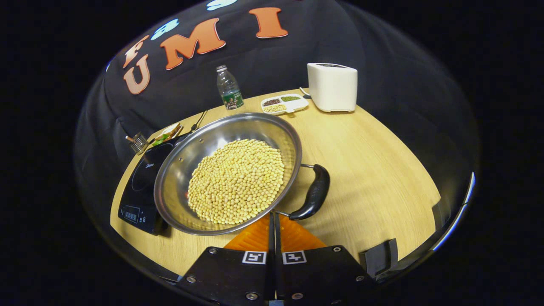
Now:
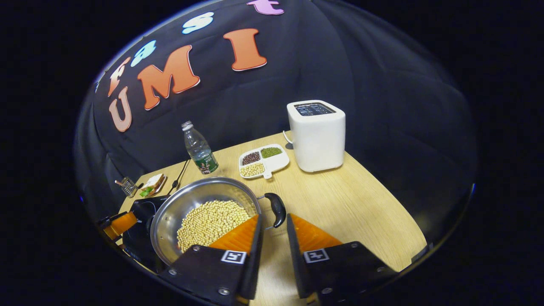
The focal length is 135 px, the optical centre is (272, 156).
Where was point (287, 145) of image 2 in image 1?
[304, 96]
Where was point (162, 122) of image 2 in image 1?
[182, 79]
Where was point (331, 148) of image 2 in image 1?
[345, 94]
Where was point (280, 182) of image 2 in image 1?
[301, 118]
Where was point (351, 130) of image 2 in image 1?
[361, 98]
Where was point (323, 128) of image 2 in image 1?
[339, 77]
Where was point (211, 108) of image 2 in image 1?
[234, 66]
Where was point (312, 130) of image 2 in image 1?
[329, 77]
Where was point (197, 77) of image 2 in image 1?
[223, 41]
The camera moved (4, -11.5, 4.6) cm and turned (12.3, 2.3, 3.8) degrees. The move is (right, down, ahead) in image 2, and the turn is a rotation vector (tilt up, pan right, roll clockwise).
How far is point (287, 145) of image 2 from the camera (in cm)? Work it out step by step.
Match in image 1: (304, 96)
Lens distortion: too large to triangulate
Depth ~ 47.5 cm
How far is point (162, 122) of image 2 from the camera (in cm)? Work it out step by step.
Match in image 1: (182, 79)
Lens distortion: too large to triangulate
Depth ~ 47.1 cm
